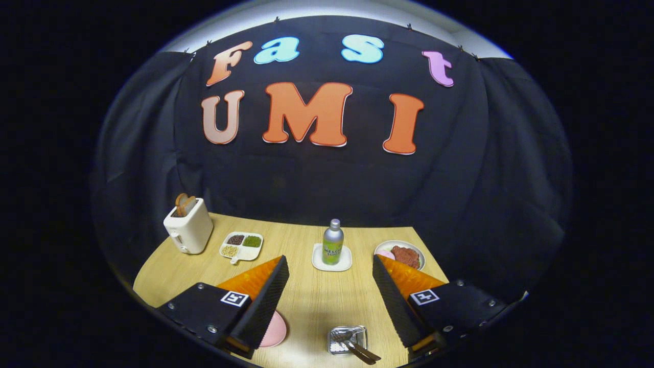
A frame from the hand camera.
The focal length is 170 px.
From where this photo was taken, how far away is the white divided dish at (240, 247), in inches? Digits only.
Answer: 20.1
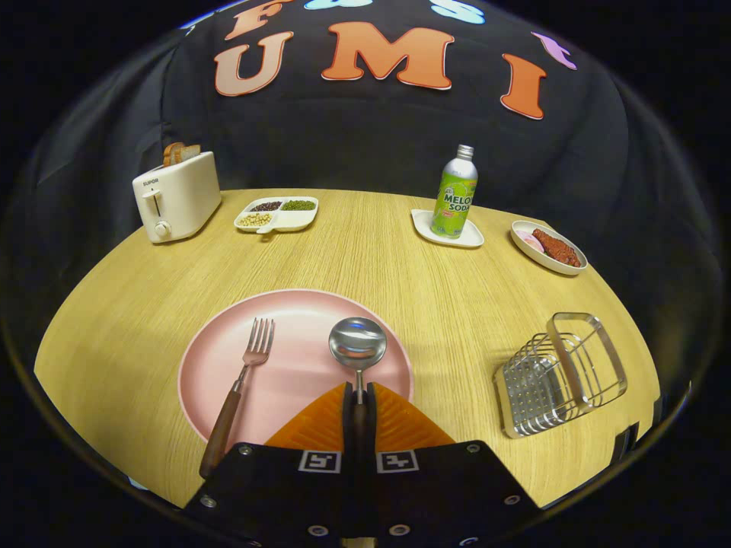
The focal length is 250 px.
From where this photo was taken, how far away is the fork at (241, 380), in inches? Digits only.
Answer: 6.6
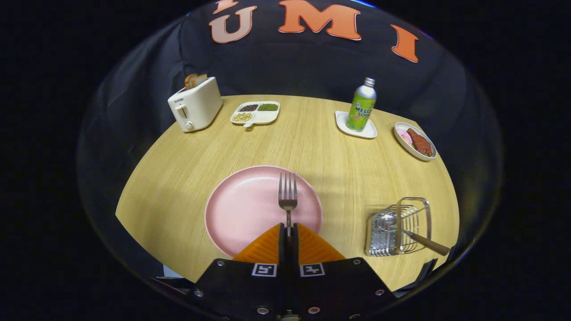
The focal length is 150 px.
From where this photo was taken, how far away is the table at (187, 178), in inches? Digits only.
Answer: 11.5
